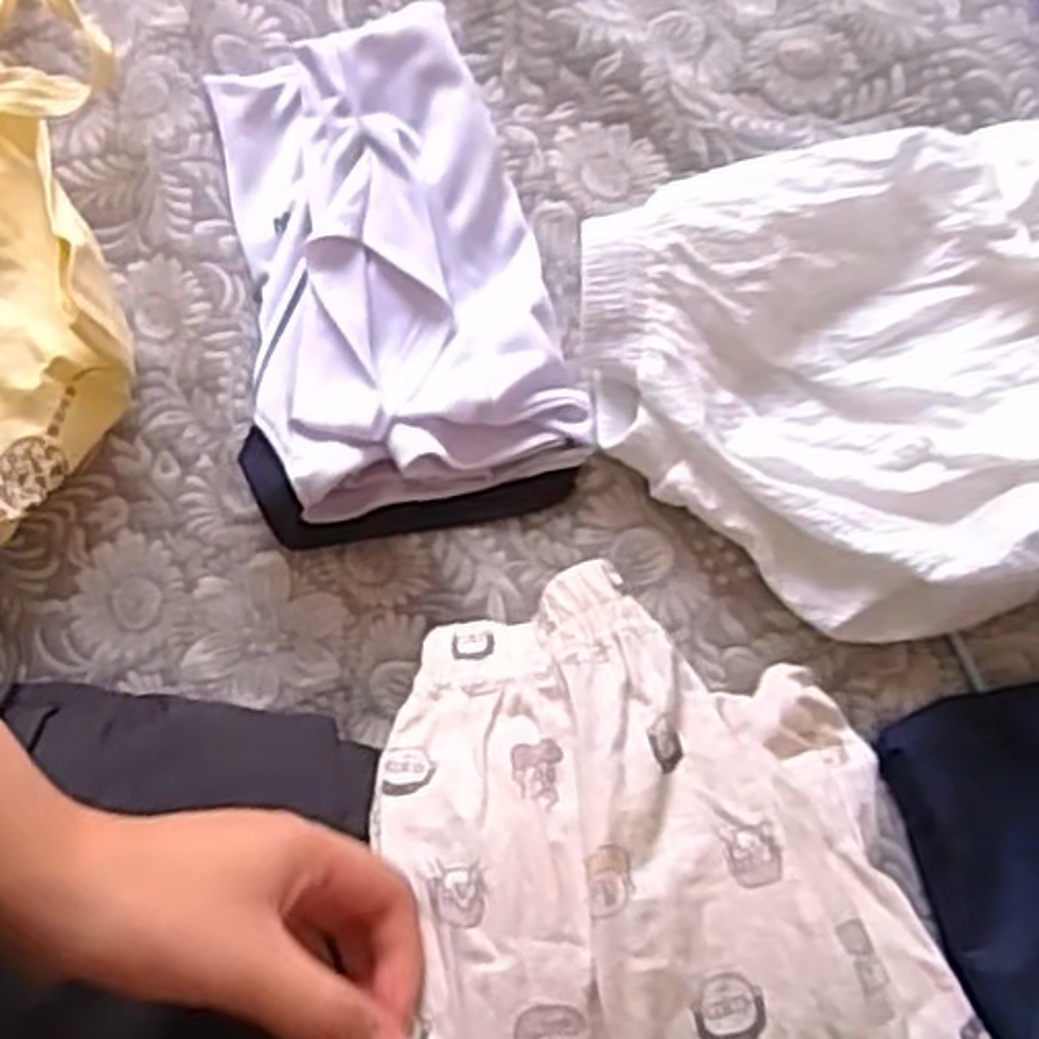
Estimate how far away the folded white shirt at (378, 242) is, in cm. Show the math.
Edges: (310, 40), (470, 525)
Real span ≈ 23.9 cm
Span in pixels = √((470 − 310)² + (525 − 40)²) = 511 px
Focal length ≈ 1260 px
Distance = focal length × real span ÷ span in pixels = 1260 × 23.9 ÷ 511 = 58.9 cm
